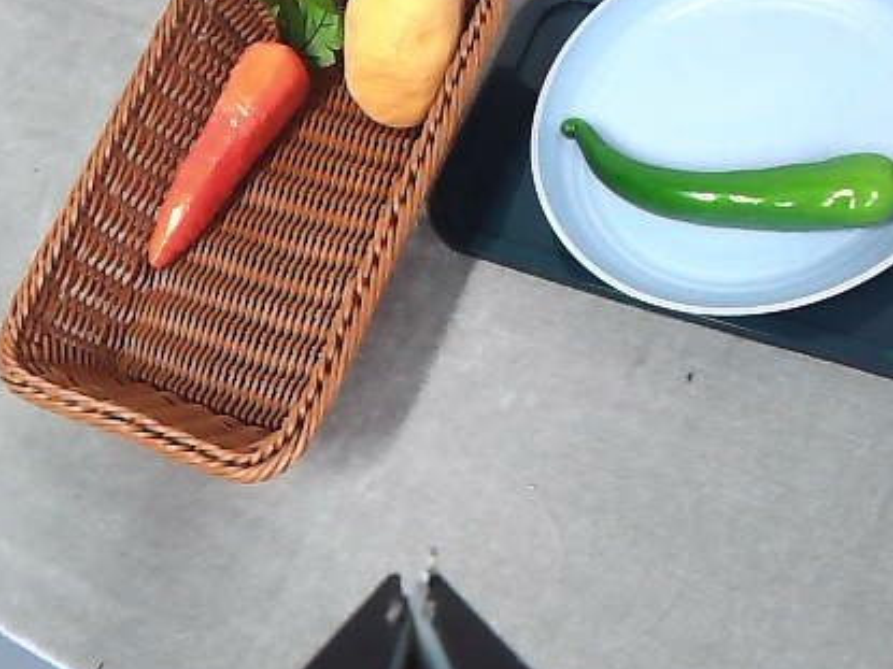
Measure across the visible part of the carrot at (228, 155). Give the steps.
Actual span ≈ 13.3 cm
Endpoints: (168, 264), (289, 45)
Span in the image = √((289 − 168)² + (264 − 45)²) = 250 px
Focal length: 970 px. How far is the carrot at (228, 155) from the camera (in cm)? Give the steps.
Distance from the camera = focal length × actual span / span in the image = 970 × 13.3 / 250 = 51.6 cm
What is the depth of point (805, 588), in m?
0.41
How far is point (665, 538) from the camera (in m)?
0.43
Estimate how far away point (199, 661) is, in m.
0.48
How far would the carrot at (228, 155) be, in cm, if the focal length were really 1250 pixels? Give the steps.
Distance from the camera = focal length × actual span / span in the image = 1250 × 13.3 / 250 = 66.5 cm
